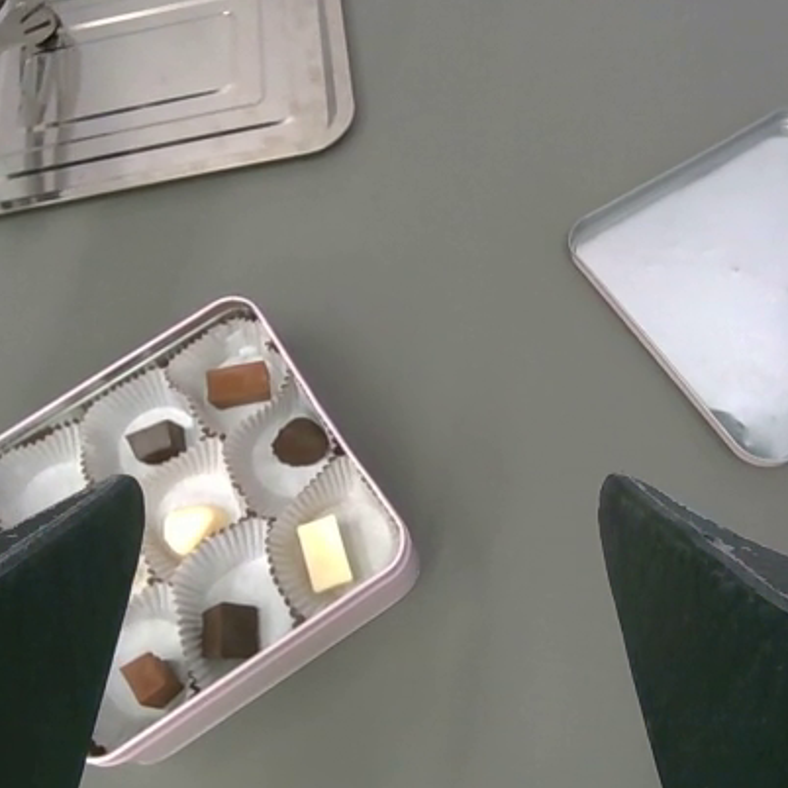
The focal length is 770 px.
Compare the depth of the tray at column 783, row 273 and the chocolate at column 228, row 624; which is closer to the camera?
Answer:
The chocolate
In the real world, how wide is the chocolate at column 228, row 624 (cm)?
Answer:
Roughly 2.7 centimetres
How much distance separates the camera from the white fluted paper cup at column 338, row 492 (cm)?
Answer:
Roughly 40.8 centimetres
